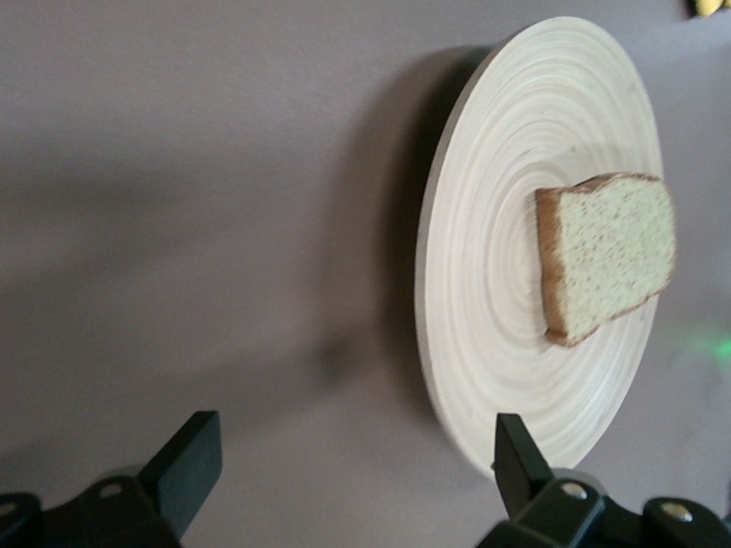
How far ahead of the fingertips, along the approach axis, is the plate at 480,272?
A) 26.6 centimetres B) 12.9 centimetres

B

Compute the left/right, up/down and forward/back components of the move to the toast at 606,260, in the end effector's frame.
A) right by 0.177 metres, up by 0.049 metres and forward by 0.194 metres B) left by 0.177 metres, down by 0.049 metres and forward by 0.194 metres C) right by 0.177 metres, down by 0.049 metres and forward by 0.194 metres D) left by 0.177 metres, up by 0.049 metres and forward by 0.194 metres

A

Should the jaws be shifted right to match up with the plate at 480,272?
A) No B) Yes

B

